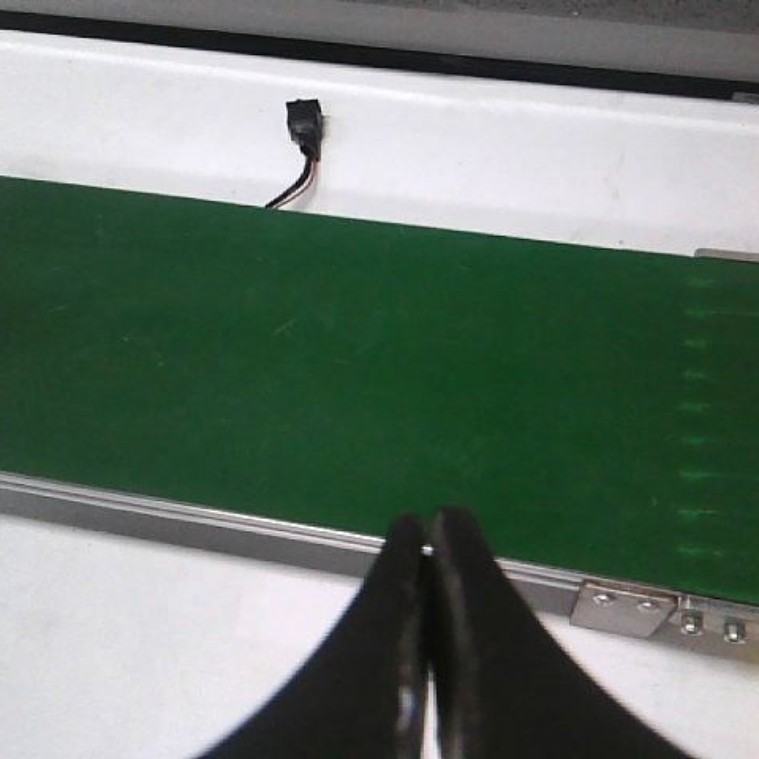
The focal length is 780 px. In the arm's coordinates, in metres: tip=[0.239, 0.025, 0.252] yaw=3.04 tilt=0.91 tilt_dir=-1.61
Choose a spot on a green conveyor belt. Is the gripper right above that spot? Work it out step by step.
Green conveyor belt: pixel (663, 419)
Where the gripper would land: (490, 725)
Gap right in the image: about 0.074 m
Gap up in the image: about 0.108 m
Image right, in the arm's axes = (cos(yaw), sin(yaw)) = (cos(3.04), sin(3.04)) = (-0.995, 0.101)
Image up, in the arm's axes = (-sin(yaw), cos(yaw)) = (-0.101, -0.995)
Move = gap right * image right + gap up * image up = 0.074 * (-0.995, 0.101) + 0.108 * (-0.101, -0.995) = (-0.085, -0.100) m
New position = tip + move = (0.239, 0.025) + (-0.085, -0.100) = (0.154, -0.075) m
Length of the move = sqrt((-0.085)^2 + (-0.100)^2) = 0.131 m
Lined up (within 0.02 m)? 0.131 >= 0.02, so no
